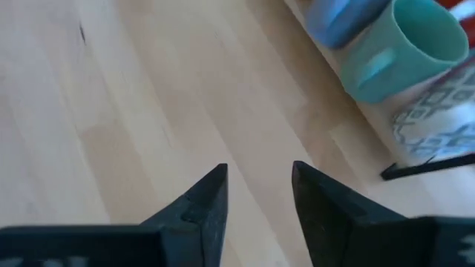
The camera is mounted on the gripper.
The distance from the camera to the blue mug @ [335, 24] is 29 cm.
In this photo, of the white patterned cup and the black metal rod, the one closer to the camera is the white patterned cup.
